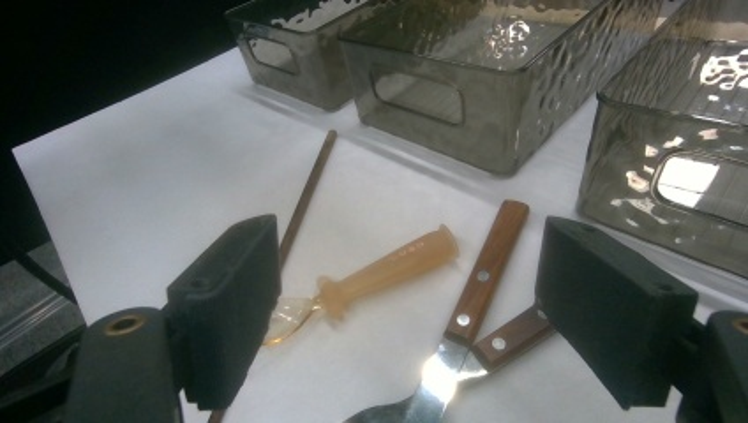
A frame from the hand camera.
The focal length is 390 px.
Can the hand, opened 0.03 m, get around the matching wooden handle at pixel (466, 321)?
Yes
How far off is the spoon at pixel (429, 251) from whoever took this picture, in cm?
Its depth is about 21.5 cm.
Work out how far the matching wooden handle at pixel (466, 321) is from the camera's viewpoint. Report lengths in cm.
That's 17.9 cm.
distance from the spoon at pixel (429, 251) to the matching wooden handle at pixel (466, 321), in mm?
I'd say 48 mm.
